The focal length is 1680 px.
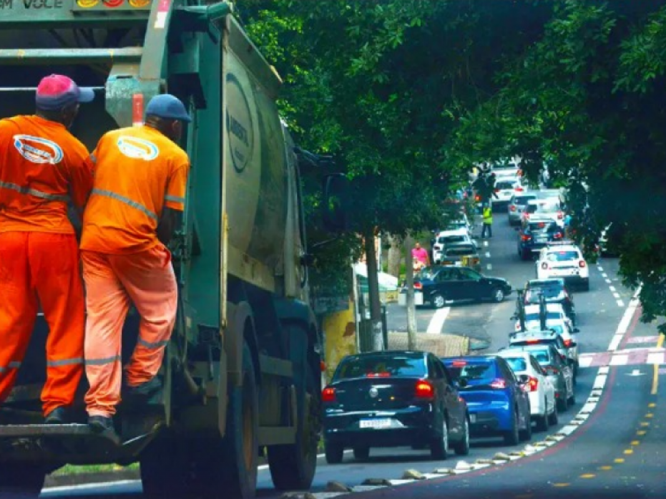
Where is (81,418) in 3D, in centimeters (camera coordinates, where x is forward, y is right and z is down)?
(879, -132, 89)

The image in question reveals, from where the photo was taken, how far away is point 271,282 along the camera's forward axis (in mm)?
12723

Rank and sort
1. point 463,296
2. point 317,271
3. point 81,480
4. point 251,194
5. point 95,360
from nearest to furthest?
1. point 95,360
2. point 251,194
3. point 81,480
4. point 317,271
5. point 463,296

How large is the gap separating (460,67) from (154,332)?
7.46 meters

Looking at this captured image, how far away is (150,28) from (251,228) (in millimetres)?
2641

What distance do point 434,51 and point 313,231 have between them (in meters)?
15.8

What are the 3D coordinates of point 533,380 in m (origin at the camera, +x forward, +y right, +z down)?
(30.10, 3.61, 2.35)

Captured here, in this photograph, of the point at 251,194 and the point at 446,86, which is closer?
the point at 251,194

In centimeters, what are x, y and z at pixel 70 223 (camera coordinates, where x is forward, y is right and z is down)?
(861, -135, -13)

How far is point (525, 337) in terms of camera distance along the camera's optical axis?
4051cm

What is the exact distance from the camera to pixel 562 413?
36.4 metres

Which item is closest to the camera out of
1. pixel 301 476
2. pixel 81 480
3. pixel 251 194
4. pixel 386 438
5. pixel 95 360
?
pixel 95 360

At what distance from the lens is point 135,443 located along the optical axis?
29.3 ft

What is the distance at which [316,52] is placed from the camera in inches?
678

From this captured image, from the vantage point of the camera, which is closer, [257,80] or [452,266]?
[257,80]

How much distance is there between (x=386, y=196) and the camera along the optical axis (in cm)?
3445

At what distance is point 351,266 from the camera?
4047 centimetres

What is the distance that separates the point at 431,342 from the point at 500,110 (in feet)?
114

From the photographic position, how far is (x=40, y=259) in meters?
8.40

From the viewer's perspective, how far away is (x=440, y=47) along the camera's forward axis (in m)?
15.4

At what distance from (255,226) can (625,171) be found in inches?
158

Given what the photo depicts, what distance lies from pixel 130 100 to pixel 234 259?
6.93 feet

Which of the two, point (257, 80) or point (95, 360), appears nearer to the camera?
point (95, 360)
